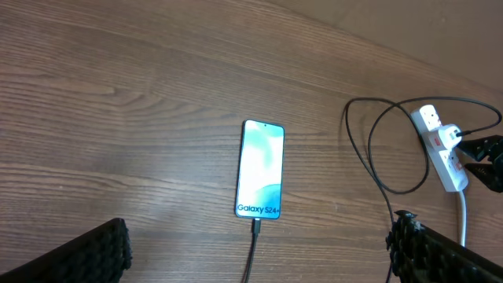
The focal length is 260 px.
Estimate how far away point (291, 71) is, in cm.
50.0
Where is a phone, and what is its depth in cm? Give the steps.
Position in the image: (261, 168)
Edges: (257, 217), (263, 122)
Apparent span = sqrt((263 - 257)**2 + (217 - 122)**2) = 95 px
True span ~ 15.7 cm
Distance = focal length * true span / apparent span = 260 * 15.7 / 95 = 43.0 cm
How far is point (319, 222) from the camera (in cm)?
44.7
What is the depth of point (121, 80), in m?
0.376
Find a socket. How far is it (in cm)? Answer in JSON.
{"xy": [440, 149], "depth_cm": 56.1}
